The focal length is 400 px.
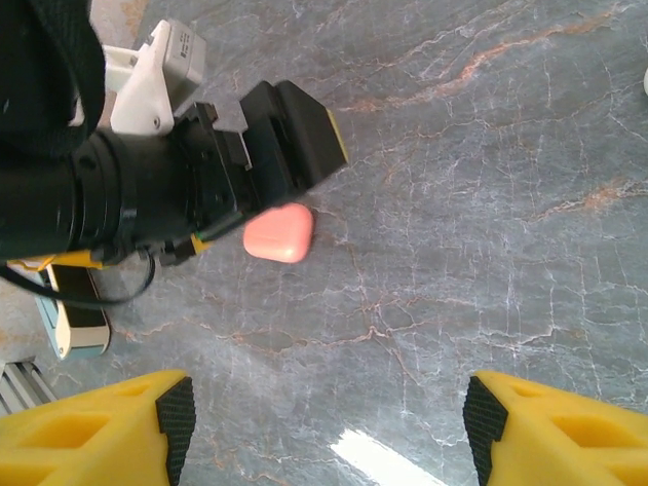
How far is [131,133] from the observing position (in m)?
0.201

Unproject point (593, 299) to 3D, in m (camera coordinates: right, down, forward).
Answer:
(0.137, 0.029, 0.202)

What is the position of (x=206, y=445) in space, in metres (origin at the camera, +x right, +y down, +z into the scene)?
(-0.098, 0.169, 0.337)

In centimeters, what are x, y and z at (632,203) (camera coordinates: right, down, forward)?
(15.5, -2.0, 19.8)

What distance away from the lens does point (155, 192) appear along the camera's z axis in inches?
7.17

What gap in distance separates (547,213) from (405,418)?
0.147m

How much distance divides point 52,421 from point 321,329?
22.7 centimetres

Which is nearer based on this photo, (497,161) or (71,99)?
(71,99)

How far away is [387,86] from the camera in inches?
11.35

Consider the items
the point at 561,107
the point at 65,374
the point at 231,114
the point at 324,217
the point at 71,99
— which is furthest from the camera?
the point at 65,374

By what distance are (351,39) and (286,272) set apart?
0.191 metres

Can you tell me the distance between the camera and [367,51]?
0.303 m

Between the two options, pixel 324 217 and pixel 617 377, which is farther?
pixel 324 217

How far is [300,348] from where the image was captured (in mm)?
298

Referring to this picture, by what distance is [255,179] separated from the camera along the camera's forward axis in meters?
0.198

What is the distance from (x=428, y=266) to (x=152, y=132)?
17.5cm

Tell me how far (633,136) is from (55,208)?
0.880ft

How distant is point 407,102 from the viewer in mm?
278

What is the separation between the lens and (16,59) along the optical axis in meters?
0.122

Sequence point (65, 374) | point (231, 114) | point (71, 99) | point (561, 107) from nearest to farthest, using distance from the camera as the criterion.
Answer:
point (71, 99) → point (561, 107) → point (231, 114) → point (65, 374)

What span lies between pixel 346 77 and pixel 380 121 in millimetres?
53

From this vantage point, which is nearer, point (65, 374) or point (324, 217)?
point (324, 217)

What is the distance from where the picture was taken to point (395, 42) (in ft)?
0.950
